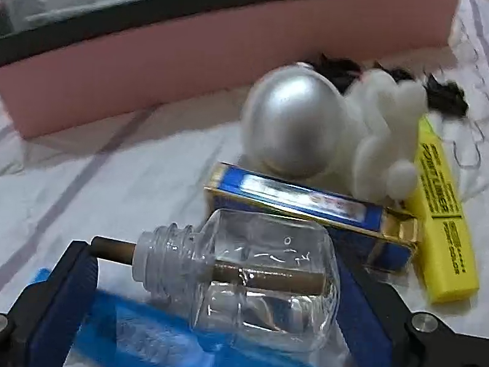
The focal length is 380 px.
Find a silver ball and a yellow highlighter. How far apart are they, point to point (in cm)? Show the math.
Silver ball: at (291, 112), depth: about 13.3 cm
Yellow highlighter: at (445, 257), depth: about 11.3 cm
Offset across the image: about 7.6 cm
Depth offset = 13.3 - 11.3 = 2.0 cm
Straight-line distance = sqrt(offset across the image^2 + depth offset^2) = sqrt(7.6^2 + 2.0^2) = 7.9 cm
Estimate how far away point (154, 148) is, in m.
0.173
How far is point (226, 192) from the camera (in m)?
0.134
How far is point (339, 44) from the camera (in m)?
0.200
